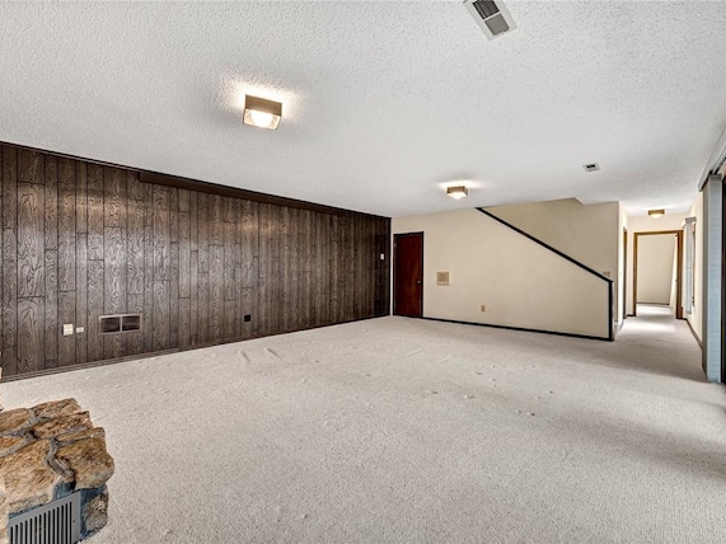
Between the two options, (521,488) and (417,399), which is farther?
(417,399)

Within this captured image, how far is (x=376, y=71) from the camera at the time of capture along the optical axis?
227 cm

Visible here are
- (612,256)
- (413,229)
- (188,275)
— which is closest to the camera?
(188,275)

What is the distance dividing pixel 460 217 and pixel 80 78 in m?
6.56

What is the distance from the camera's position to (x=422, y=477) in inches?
77.9

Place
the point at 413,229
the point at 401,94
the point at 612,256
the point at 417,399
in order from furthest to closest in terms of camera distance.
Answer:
the point at 413,229 → the point at 612,256 → the point at 417,399 → the point at 401,94

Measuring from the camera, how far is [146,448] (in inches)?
91.6

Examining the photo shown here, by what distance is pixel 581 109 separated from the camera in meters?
2.76

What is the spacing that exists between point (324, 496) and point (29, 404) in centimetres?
292

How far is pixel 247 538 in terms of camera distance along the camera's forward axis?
5.11 ft

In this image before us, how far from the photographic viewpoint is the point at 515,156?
392cm

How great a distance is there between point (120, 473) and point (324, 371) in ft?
7.15

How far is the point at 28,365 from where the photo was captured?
386cm

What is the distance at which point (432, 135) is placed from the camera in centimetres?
333

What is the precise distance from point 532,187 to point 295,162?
350 cm

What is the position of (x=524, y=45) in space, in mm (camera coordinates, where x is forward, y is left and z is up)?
(1981, -896, 1257)

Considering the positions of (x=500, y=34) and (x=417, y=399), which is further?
(x=417, y=399)

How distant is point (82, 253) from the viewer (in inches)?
166

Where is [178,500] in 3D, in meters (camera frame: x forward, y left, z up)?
(1.81, 0.92, -1.14)

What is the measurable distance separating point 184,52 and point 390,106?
1400mm

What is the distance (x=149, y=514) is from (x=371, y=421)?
4.77 feet

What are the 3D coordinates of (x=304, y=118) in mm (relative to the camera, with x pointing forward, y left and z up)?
(2995, 483, 1270)

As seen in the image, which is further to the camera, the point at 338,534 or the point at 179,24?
the point at 179,24
